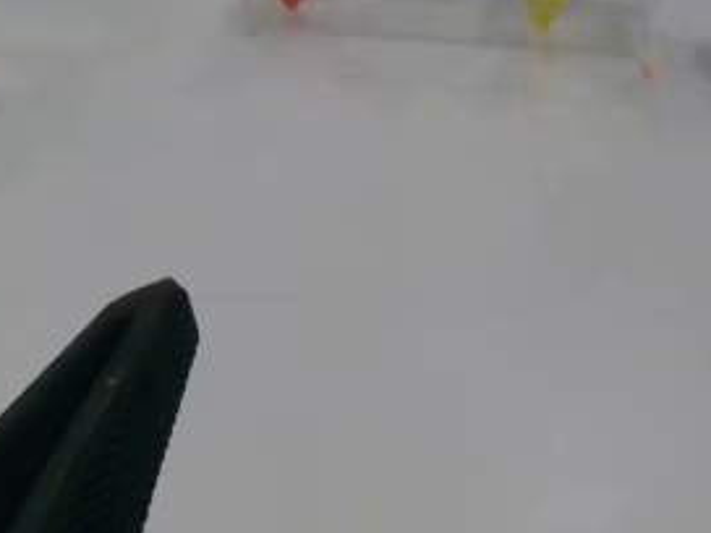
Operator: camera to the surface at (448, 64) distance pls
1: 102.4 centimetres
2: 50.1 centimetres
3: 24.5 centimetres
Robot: 2
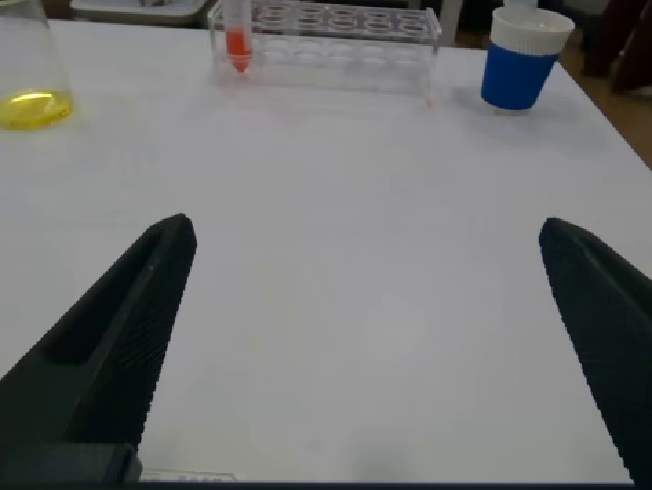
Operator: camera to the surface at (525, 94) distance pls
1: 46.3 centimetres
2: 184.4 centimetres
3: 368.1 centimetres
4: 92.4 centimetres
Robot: 1
